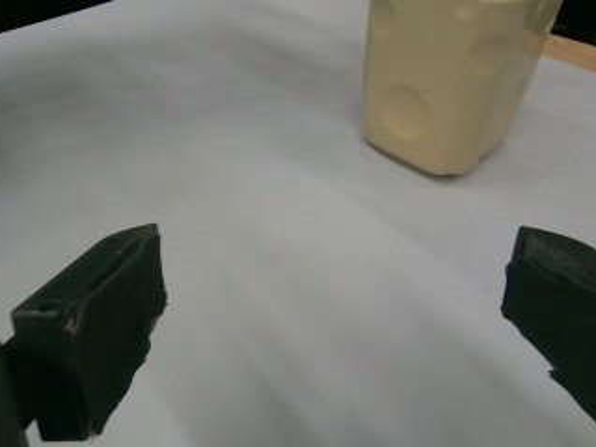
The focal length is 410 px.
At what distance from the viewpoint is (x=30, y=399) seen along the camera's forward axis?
0.207ft

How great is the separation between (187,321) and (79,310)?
14.3cm

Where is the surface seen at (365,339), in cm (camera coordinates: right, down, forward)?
(3.1, 5.4, 18.9)

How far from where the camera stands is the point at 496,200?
9.66 inches

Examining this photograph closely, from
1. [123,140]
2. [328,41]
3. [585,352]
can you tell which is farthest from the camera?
[328,41]

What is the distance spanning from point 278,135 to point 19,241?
0.180m

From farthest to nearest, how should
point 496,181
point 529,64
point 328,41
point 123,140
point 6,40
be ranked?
point 6,40, point 328,41, point 123,140, point 496,181, point 529,64

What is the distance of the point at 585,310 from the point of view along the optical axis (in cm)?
7.1

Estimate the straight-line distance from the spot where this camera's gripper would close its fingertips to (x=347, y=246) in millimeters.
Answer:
115

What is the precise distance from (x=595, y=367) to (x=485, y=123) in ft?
0.599

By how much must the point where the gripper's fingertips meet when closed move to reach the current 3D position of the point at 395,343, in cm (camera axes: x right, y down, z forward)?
(3.8, 4.9, 7.4)

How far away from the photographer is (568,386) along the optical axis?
0.076 metres

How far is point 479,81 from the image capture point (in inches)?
7.95

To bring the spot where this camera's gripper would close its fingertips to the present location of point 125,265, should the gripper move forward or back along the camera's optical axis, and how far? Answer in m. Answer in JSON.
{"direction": "back", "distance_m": 0.038}

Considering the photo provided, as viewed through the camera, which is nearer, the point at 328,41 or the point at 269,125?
the point at 269,125

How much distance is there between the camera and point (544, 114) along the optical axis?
303 mm

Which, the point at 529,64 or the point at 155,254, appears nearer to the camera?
the point at 155,254

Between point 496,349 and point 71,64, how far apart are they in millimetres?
428

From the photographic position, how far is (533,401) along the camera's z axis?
0.168m

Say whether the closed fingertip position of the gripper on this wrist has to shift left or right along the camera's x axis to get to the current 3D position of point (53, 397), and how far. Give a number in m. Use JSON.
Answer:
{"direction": "left", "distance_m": 0.045}

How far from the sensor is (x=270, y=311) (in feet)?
0.657

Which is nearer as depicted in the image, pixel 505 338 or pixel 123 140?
pixel 505 338

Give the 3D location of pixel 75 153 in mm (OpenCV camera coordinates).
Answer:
(-163, -51, 293)

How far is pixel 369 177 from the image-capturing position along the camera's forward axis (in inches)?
10.34

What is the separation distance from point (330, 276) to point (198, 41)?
0.314 metres

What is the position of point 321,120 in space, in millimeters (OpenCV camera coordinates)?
(18, -79, 309)

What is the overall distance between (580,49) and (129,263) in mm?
493
